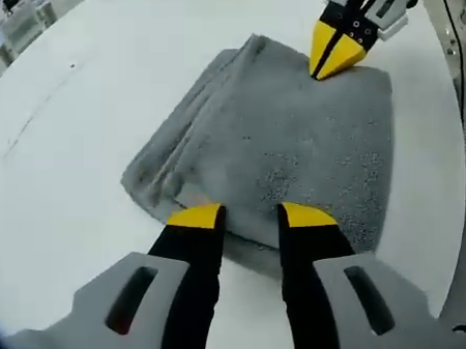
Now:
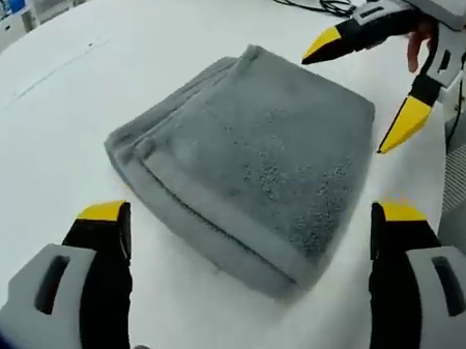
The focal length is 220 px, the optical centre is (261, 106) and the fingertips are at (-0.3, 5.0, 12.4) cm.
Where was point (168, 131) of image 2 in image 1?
[190, 155]
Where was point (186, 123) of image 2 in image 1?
[206, 141]
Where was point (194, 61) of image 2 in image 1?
[188, 60]
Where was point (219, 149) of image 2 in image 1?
[247, 165]
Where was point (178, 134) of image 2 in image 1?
[201, 156]
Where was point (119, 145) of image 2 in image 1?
[141, 185]
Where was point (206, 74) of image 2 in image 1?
[209, 74]
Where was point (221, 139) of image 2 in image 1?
[245, 152]
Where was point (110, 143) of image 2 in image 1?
[129, 183]
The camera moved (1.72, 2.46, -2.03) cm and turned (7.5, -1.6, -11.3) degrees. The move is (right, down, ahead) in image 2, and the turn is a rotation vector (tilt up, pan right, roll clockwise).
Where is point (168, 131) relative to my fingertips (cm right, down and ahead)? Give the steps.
Match in image 1: (190, 155)
Lens distortion: small
Without the rotation = (190, 155) rotated by (-7.5, 1.6, 11.3) degrees = (183, 171)
Disparity in y = 171 - 131 = 40 px
Pixels from centre = 171 - 106 = 65 px
Depth = (focal length * move down - pixels from centre * move ahead) / disparity = (220 * 2.46 - 65 * (-2.03)) / 40 = (541.2 - (-131.95)) / 40 = 673.15 / 40 = 16.8 cm
Right of the camera ~ -7.7 cm
Down from the camera ~ 2.0 cm
Offset = (right, down, depth) - fingertips = (-7.7, 2.0, 16.8) - (-0.3, 5.0, 12.4) = (-7.4, -3.0, 4.4) cm
Between the fingers? no
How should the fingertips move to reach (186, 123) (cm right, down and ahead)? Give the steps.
Match in image 1: (206, 141)
Lens distortion: small
Without the rotation = (206, 141) rotated by (-7.5, 1.6, 11.3) degrees = (202, 160)
Disparity in y = 160 - 123 = 37 px
Pixels from centre = 160 - 106 = 54 px
Depth = (focal length * move down - pixels from centre * move ahead) / disparity = (220 * 2.46 - 54 * (-2.03)) / 37 = (541.2 - (-109.62)) / 37 = 650.82 / 37 = 17.6 cm
Right of the camera ~ -6.3 cm
Down from the camera ~ 1.5 cm
Offset = (right, down, depth) - fingertips = (-6.3, 1.5, 17.6) - (-0.3, 5.0, 12.4) = (-6.0, -3.5, 5.2) cm
Between the fingers? no
